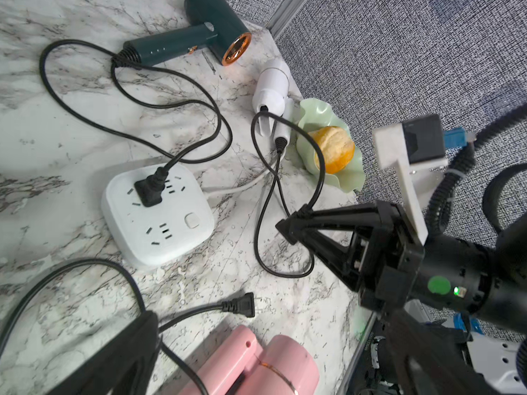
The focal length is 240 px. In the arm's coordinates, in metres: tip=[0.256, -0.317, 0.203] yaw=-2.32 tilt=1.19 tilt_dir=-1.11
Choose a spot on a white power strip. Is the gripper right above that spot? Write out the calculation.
White power strip: pixel (155, 233)
Spot straight below the gripper: (133, 339)
Gap right in the picture: about -0.011 m (measured in the arm's xy plane; from this camera angle, the point appears right of the landing spot)
Gap up in the picture: about 0.084 m
Picture right, in the arm's axes = (cos(yaw), sin(yaw)) = (cos(-2.32), sin(-2.32)) = (-0.681, -0.732)
Picture up, in the arm's axes = (-sin(yaw), cos(yaw)) = (0.732, -0.681)
Move = gap right * picture right + gap up * picture up = -0.011 * (-0.681, -0.732) + 0.084 * (0.732, -0.681) = (0.069, -0.049) m
Goal = tip + move = (0.256, -0.317) + (0.069, -0.049) = (0.325, -0.366) m
Distance to move = sqrt(0.069^2 + (-0.049)^2) = 0.085 m
Lined up (within 0.02 m)? 0.085 >= 0.02, so no
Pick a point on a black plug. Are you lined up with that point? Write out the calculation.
Black plug: pixel (239, 306)
Spot straight below the gripper: (133, 339)
Gap right in the picture: about 0.105 m
Gap up in the picture: about 0.034 m
Picture right, in the arm's axes = (cos(yaw), sin(yaw)) = (cos(-2.32), sin(-2.32)) = (-0.681, -0.732)
Picture up, in the arm's axes = (-sin(yaw), cos(yaw)) = (0.732, -0.681)
Move = gap right * picture right + gap up * picture up = 0.105 * (-0.681, -0.732) + 0.034 * (0.732, -0.681) = (-0.047, -0.100) m
Goal = tip + move = (0.256, -0.317) + (-0.047, -0.100) = (0.209, -0.417) m
Distance to move = sqrt((-0.047)^2 + (-0.100)^2) = 0.110 m
Lined up (within 0.02 m)? 0.110 >= 0.02, so no
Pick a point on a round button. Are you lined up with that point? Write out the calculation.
Round button: pixel (190, 220)
Spot straight below the gripper: (133, 339)
Gap right in the picture: about 0.021 m
Gap up in the picture: about 0.107 m
Picture right, in the arm's axes = (cos(yaw), sin(yaw)) = (cos(-2.32), sin(-2.32)) = (-0.681, -0.732)
Picture up, in the arm's axes = (-sin(yaw), cos(yaw)) = (0.732, -0.681)
Move = gap right * picture right + gap up * picture up = 0.021 * (-0.681, -0.732) + 0.107 * (0.732, -0.681) = (0.064, -0.088) m
Goal = tip + move = (0.256, -0.317) + (0.064, -0.088) = (0.320, -0.405) m
Distance to move = sqrt(0.064^2 + (-0.088)^2) = 0.109 m
Lined up (within 0.02 m)? 0.109 >= 0.02, so no
